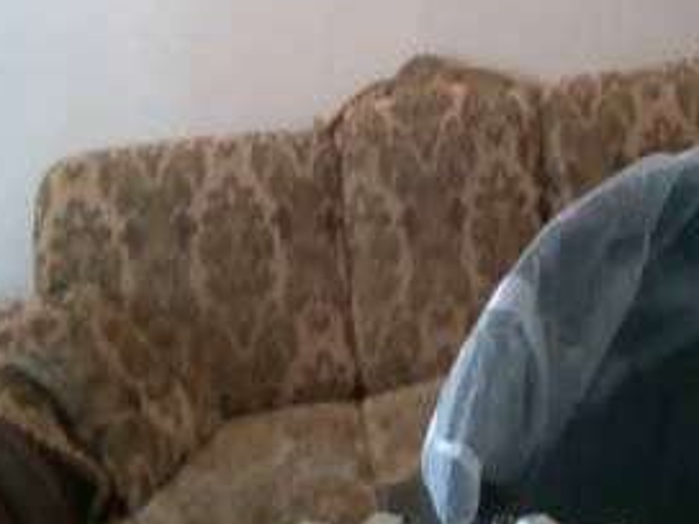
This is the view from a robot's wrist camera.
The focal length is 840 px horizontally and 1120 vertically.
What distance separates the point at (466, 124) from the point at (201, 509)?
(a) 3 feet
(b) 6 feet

a

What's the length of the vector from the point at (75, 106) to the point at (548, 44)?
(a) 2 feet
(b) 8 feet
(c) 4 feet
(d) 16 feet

c

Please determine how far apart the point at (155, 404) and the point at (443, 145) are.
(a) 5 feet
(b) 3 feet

b

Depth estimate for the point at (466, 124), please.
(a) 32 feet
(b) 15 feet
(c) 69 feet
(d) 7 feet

d

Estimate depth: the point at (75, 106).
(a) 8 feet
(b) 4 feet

a

